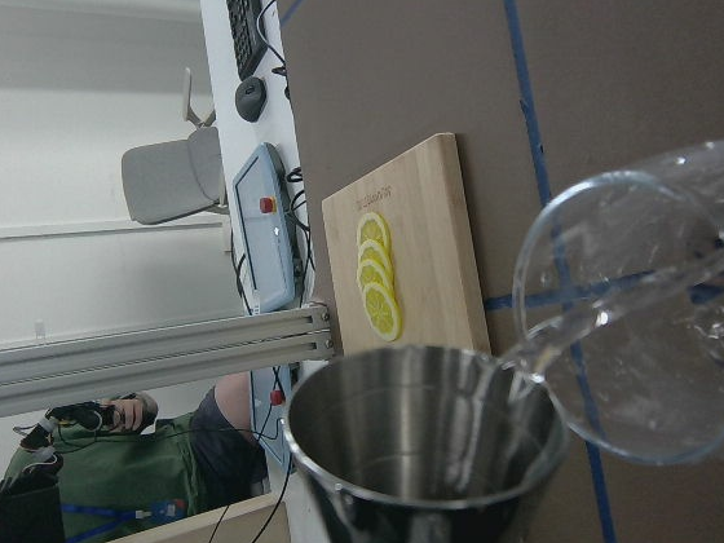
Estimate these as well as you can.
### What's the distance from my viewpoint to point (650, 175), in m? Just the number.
0.125

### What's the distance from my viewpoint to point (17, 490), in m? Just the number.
1.106

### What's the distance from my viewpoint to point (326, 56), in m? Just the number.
0.677

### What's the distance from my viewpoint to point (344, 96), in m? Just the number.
0.650

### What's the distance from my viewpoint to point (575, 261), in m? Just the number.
0.168

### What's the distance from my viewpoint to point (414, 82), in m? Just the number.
0.531

